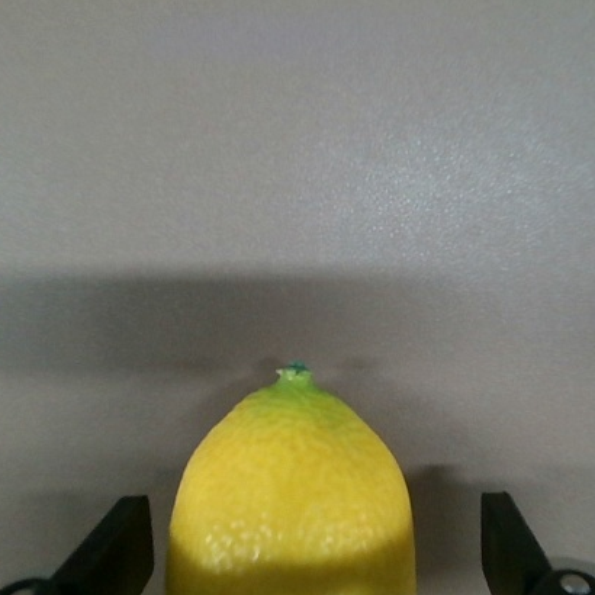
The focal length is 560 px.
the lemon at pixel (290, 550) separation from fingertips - 49 millimetres
